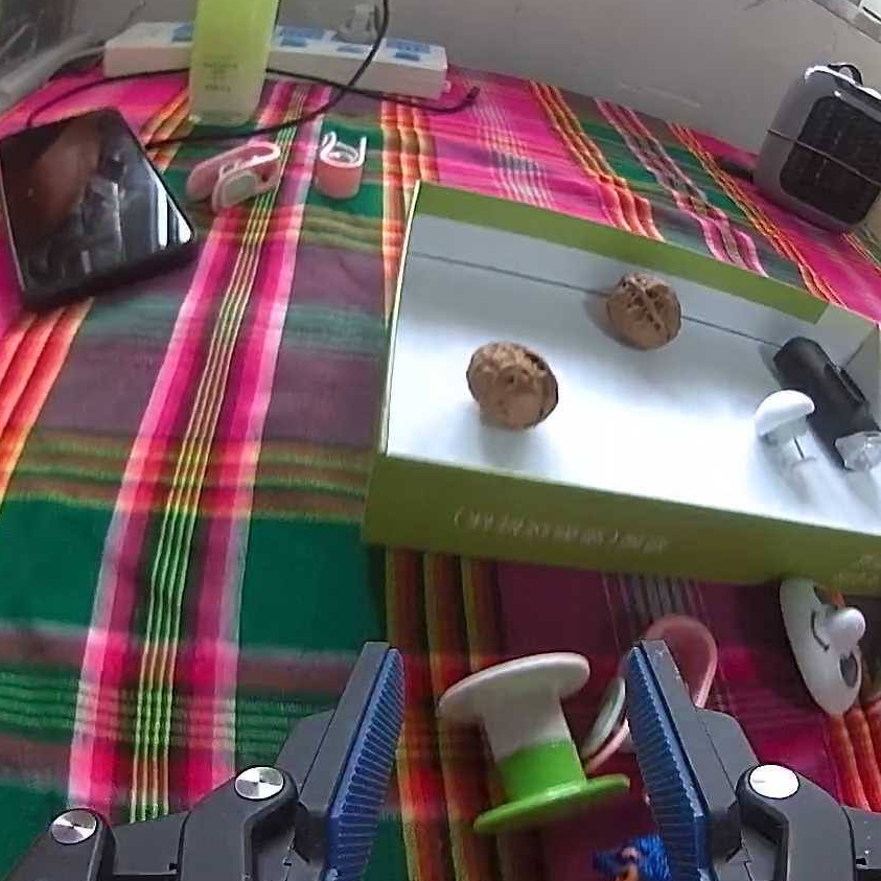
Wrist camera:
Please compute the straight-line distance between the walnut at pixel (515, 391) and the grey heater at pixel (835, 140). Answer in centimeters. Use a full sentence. The distance from the walnut at pixel (515, 391) to the grey heater at pixel (835, 140) is 43.2 centimeters.
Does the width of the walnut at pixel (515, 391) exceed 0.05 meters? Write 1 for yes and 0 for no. 0
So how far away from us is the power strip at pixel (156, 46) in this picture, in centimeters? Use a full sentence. In this image, the depth of the power strip at pixel (156, 46) is roughly 31.5 centimeters.
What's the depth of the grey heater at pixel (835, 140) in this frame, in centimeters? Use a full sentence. The grey heater at pixel (835, 140) appears at a camera distance of 41.7 centimeters.
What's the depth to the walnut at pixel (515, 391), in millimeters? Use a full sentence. The walnut at pixel (515, 391) appears at a camera distance of 187 millimeters.
